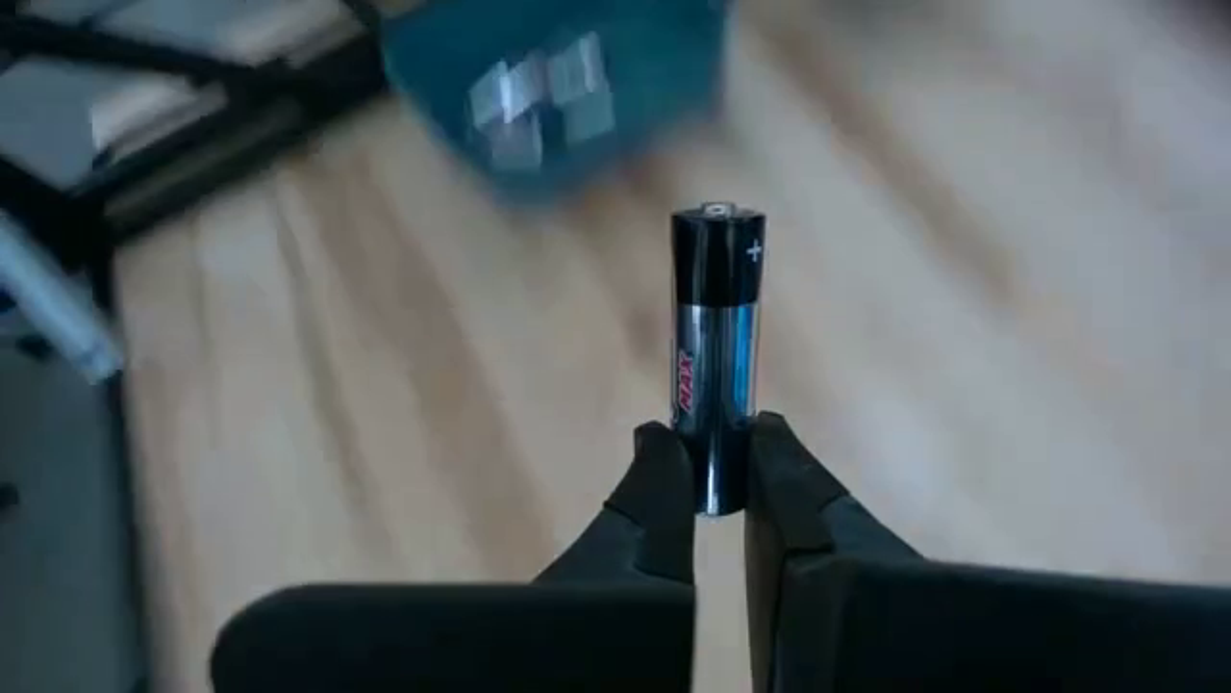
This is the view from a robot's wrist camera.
the silver-and-black battery seen at (x=716, y=328) size along longest axis: 4.5 cm
breadth of the silver-and-black battery seen at (x=716, y=328): 1.3 cm
